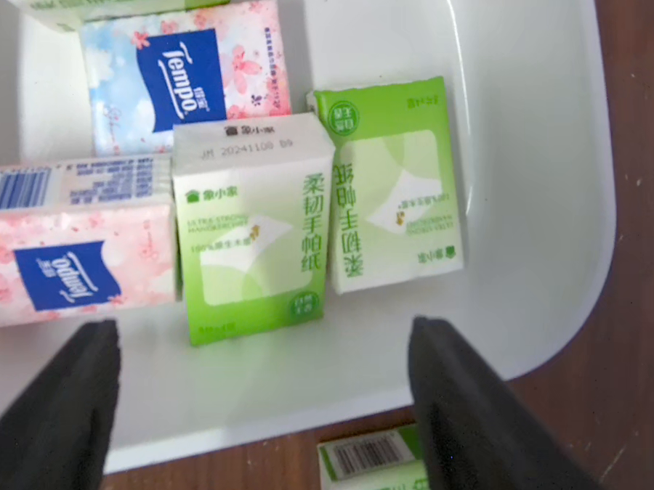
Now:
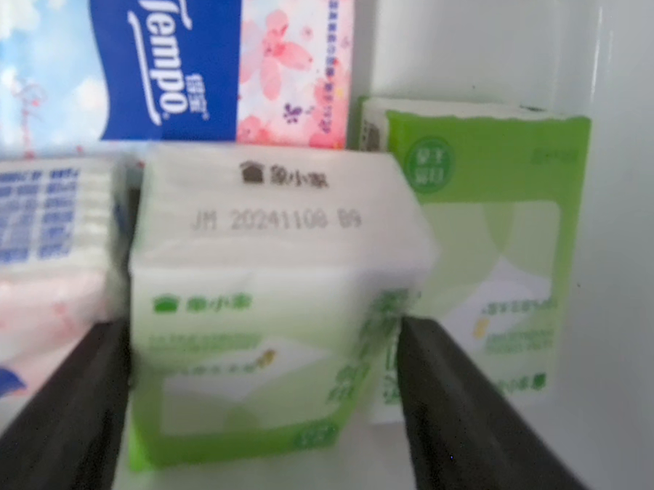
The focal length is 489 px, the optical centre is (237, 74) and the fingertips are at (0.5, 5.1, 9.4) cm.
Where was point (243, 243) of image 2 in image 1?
[228, 161]
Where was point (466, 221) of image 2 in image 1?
[375, 150]
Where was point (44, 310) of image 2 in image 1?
[139, 226]
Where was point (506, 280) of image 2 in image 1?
[409, 184]
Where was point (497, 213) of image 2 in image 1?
[393, 142]
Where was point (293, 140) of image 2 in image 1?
[259, 114]
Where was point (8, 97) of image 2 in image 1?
[101, 117]
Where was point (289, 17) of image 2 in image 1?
[244, 47]
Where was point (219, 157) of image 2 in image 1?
[214, 126]
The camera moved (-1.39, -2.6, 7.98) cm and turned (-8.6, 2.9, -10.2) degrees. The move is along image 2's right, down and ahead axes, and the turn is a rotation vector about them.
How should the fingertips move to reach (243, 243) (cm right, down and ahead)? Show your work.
Match in image 1: (228, 161)
Lens distortion: small
With the camera's turn undone = (228, 161) rotated by (8.6, -2.9, 10.2) degrees = (195, 82)
Disparity in y = 82 - 243 = -161 px
Pixels from centre = 82 - 74 = 8 px
Depth = (focal length * move down - pixels from centre * move ahead) / disparity = (489 * (-2.6) - 8 * 7.98) / (-161) = (-1271.4 - 63.84) / (-161) = -1335.24 / (-161) = 8.3 cm
Right of the camera ≈ 0.1 cm
Down from the camera ≈ 2.7 cm
Offset = (right, down, depth) - fingertips = (0.1, 2.7, 8.3) - (0.5, 5.1, 9.4) = (-0.4, -2.4, -1.1) cm
Between the fingers? no
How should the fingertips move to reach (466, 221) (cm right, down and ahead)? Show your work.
Match in image 1: (375, 150)
Lens distortion: small
With the camera's turn undone = (375, 150) rotated by (8.6, -2.9, 10.2) degrees = (338, 96)
Disparity in x = 338 - 466 = -128 px
Pixels from centre = 338 - 237 = 101 px
Depth = (focal length * move right - pixels from centre * move ahead) / disparity = (489 * (-1.39) - 101 * 7.98) / (-128) = (-679.71 - 805.98) / (-128) = -1485.69 / (-128) = 11.6 cm
Right of the camera ≈ 5.4 cm
Down from the camera ≈ 3.3 cm
Offset = (right, down, depth) - fingertips = (5.4, 3.3, 11.6) - (0.5, 5.1, 9.4) = (4.9, -1.8, 2.2) cm
Between the fingers? no
